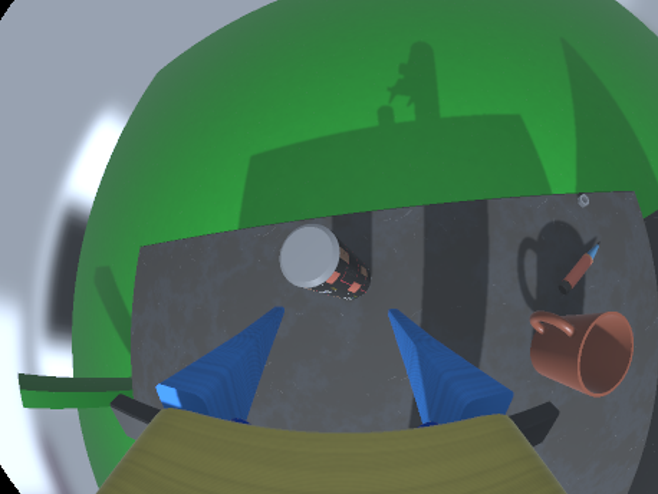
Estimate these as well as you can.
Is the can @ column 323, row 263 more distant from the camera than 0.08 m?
Yes
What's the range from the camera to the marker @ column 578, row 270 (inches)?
7.9
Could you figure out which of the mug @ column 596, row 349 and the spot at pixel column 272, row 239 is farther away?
spot at pixel column 272, row 239
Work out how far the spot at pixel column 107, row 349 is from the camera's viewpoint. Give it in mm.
1654
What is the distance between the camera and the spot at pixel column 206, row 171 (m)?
1.618
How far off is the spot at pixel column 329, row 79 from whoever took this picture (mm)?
1461
